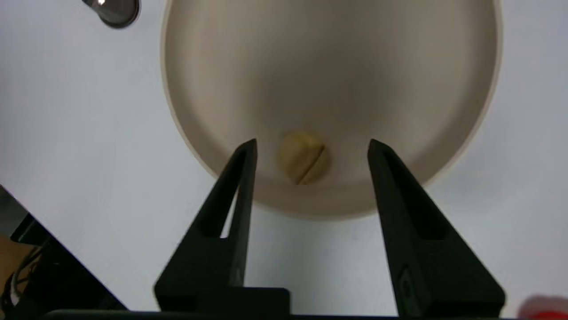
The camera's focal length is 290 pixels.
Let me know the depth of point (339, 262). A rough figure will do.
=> 23 centimeters
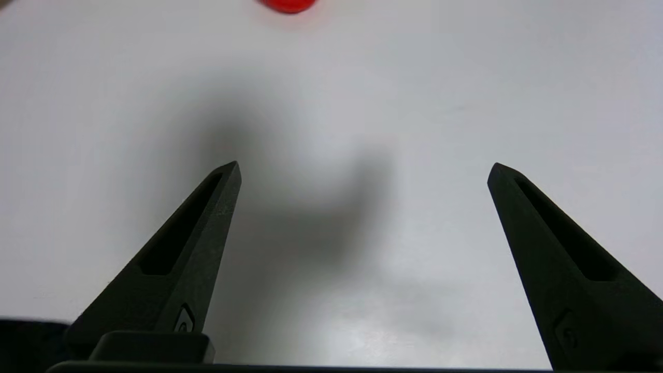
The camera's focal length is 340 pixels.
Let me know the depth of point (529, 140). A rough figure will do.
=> 26 centimeters
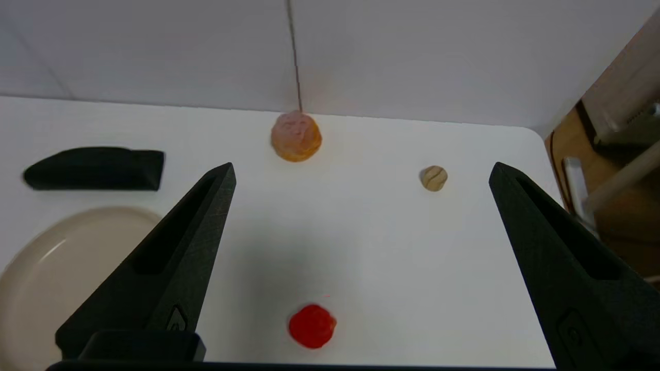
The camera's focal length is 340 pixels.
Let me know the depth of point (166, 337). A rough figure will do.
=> 6 centimeters
